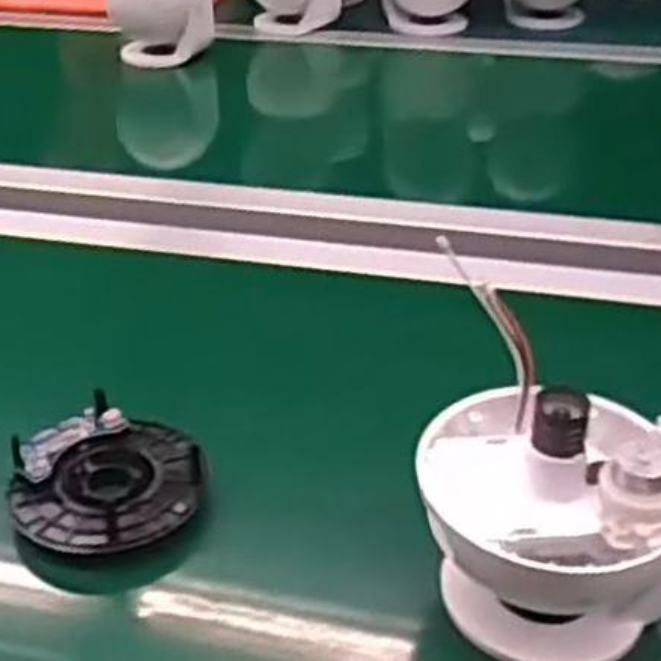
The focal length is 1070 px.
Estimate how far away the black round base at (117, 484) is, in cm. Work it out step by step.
Opposite edges: (8, 483), (205, 483)
Physical span ≈ 10.3 cm
Apparent span = 205 − 8 = 197 px
Depth = focal length × physical span ÷ apparent span = 1070 × 10.3 ÷ 197 = 55.9 cm
